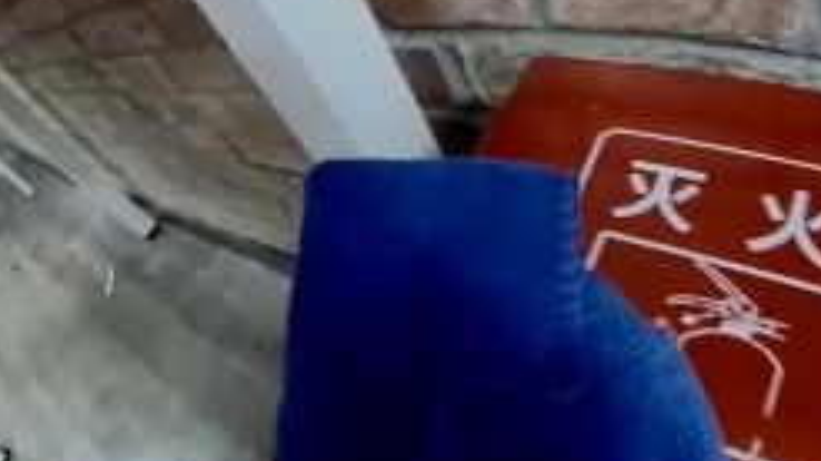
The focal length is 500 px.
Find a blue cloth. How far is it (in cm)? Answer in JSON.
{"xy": [468, 379], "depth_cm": 10.7}
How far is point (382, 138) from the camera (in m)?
0.271
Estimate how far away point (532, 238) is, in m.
0.112
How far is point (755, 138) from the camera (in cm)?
13.9
